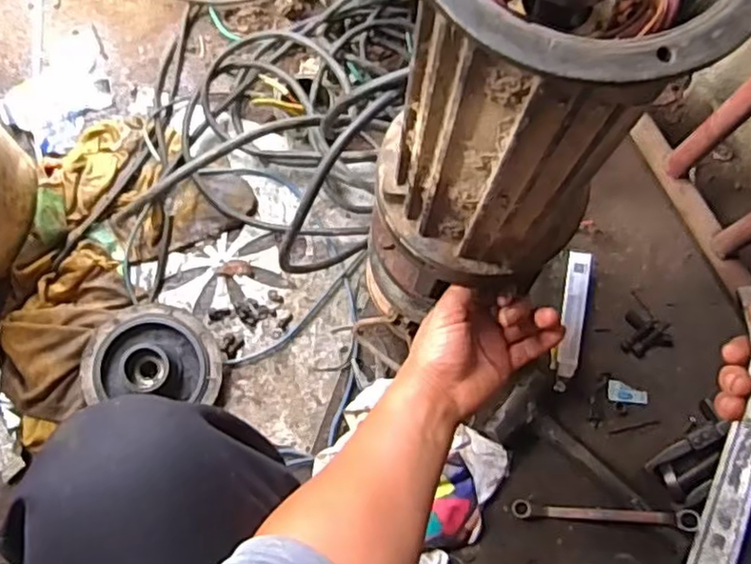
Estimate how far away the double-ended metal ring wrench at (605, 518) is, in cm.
81.9
